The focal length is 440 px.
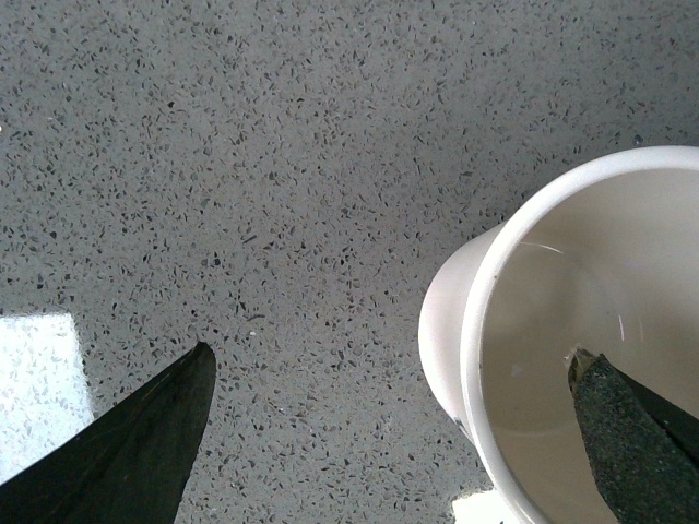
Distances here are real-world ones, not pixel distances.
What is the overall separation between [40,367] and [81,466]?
134 millimetres

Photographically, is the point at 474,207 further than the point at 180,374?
Yes

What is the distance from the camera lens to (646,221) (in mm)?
122

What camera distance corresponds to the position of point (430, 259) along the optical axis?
0.17m

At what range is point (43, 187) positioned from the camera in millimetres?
176

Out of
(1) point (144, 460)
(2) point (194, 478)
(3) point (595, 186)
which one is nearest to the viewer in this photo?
(1) point (144, 460)

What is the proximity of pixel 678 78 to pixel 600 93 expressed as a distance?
3.6 centimetres

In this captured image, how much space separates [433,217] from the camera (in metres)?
0.18

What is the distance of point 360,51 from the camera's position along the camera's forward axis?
183mm

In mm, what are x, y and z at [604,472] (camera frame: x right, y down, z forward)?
(52, 42, 88)

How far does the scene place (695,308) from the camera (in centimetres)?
13.6

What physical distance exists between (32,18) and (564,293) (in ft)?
0.82

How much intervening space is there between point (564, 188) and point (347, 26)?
0.14 m

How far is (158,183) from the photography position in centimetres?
17.6

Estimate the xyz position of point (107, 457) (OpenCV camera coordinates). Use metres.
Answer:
(-0.036, 0.029, 0.065)

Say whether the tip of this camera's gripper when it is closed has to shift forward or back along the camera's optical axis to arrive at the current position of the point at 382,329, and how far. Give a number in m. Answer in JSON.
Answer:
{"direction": "forward", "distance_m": 0.072}

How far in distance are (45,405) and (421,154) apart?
0.18 meters

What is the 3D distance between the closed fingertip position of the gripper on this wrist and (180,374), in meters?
0.04

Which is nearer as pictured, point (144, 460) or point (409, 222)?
point (144, 460)

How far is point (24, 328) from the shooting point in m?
0.17

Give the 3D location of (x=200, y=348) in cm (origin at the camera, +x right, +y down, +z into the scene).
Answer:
(-3.3, 1.8, 9.6)

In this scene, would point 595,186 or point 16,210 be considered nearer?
point 595,186

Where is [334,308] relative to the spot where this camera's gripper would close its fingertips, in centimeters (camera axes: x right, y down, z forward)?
(-1.4, -0.6, 7.2)

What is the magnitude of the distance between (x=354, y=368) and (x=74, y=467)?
117mm

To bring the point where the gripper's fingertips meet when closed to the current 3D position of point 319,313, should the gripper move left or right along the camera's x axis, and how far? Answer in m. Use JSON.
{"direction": "left", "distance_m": 0.020}

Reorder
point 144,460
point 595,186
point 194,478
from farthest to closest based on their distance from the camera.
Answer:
point 194,478, point 595,186, point 144,460

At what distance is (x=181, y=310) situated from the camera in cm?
17.2
